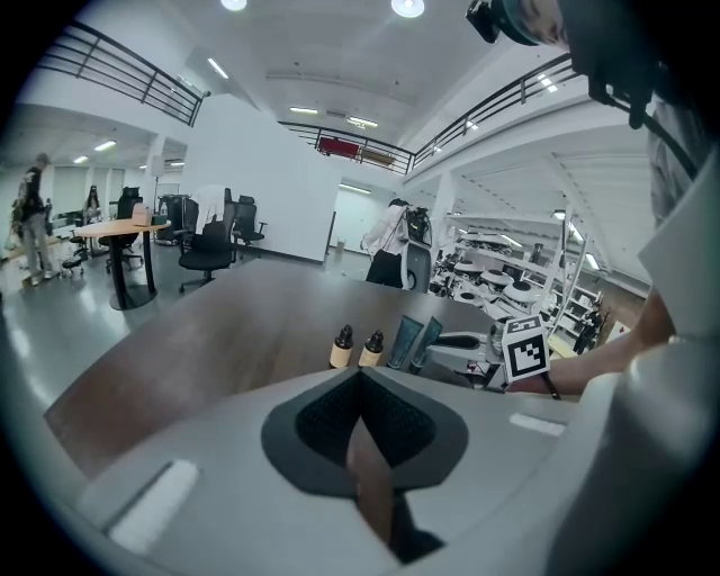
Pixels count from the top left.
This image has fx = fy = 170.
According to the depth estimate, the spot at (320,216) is 3.35 m from the camera.
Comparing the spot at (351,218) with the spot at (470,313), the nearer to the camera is the spot at (470,313).
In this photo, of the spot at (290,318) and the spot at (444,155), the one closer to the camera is the spot at (290,318).
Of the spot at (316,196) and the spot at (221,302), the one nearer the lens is the spot at (221,302).
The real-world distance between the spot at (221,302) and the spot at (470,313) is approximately 0.96 m.
